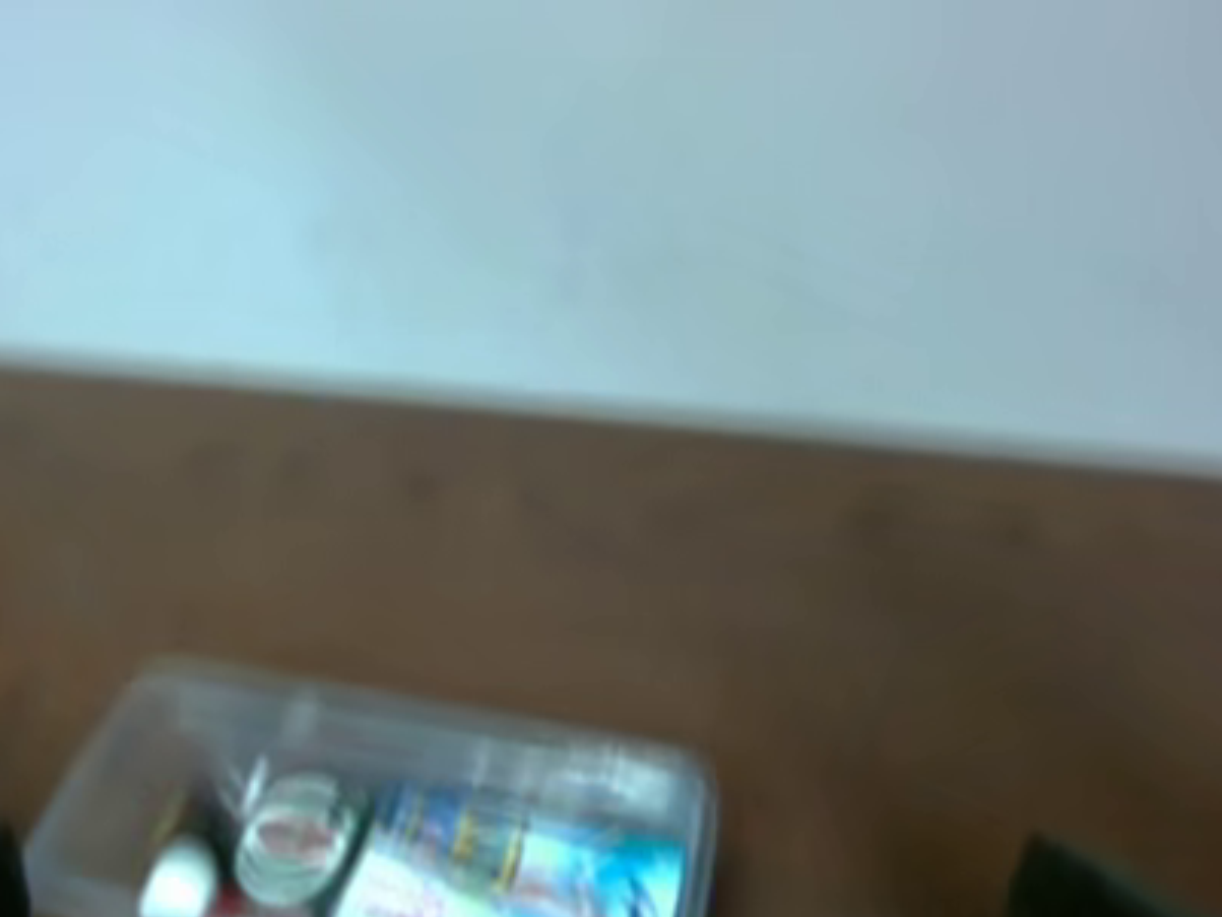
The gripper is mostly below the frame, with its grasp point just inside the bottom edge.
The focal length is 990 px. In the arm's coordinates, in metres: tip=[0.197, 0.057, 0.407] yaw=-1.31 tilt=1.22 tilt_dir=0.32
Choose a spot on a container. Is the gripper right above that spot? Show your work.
Container: pixel (403, 863)
Going straight down, the gripper lands: below the picture
Offset right in the picture ≈ -0.117 m
Offset up in the picture ≈ 0.198 m
Picture right, in the arm's axes = (cos(yaw), sin(yaw)) = (cos(-1.31), sin(-1.31)) = (0.258, -0.966)
Picture up, in the arm's axes = (-sin(yaw), cos(yaw)) = (0.966, 0.258)
Move = offset right × picture right + offset up × picture up = -0.117 × (0.258, -0.966) + 0.198 × (0.966, 0.258) = (0.161, 0.164) m
New position = tip + move = (0.197, 0.057) + (0.161, 0.164) = (0.358, 0.221) m
Length of the move = √(0.161² + 0.164²) = 0.230 m
Lined up (within 0.02 m)? 0.230 ≥ 0.02, so no
